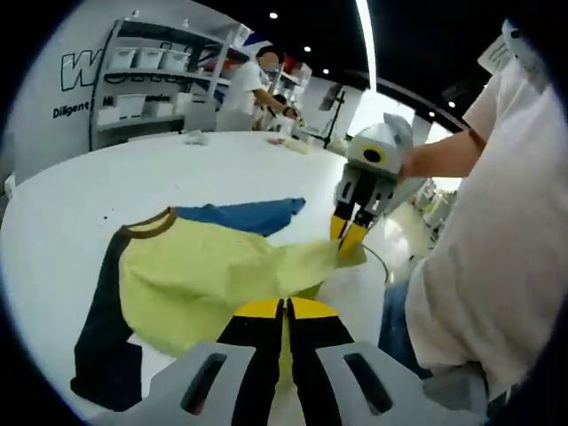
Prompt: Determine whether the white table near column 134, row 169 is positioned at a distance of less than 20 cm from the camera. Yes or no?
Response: no

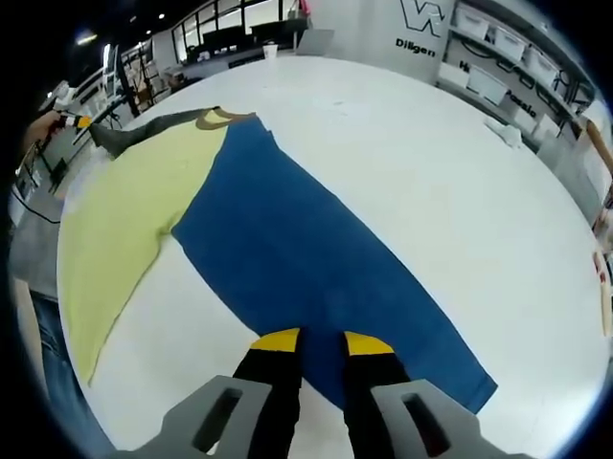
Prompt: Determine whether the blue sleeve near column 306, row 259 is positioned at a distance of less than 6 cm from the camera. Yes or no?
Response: no

